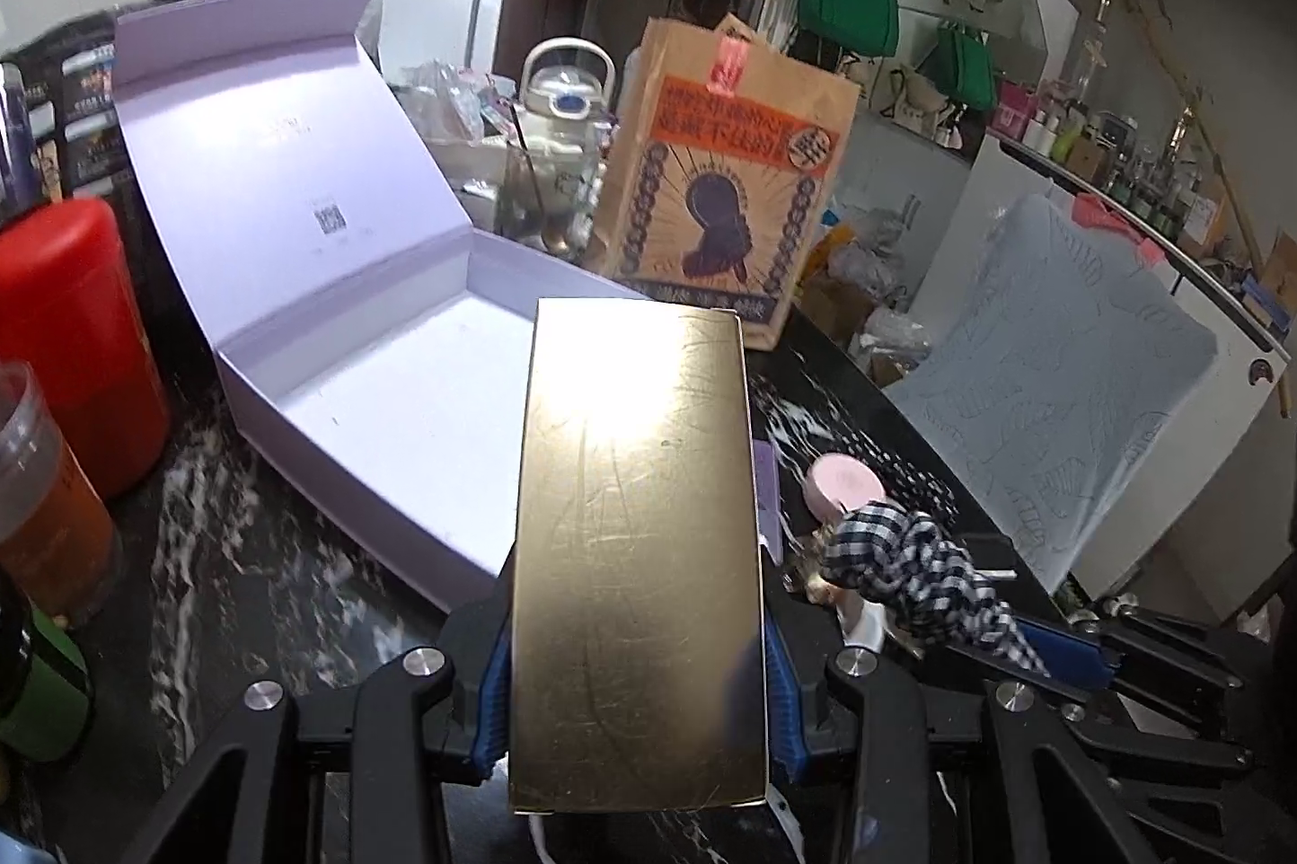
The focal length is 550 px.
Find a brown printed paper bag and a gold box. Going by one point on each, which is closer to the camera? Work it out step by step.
Brown printed paper bag: at (727, 148), depth ≈ 33.8 cm
Gold box: at (638, 667), depth ≈ 8.3 cm
Compare the depths: 8.3 < 33.8
Closer: gold box
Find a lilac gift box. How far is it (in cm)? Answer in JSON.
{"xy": [368, 327], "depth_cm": 34.2}
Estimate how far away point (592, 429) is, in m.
0.10
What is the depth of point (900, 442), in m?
0.40
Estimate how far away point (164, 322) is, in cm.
30.3
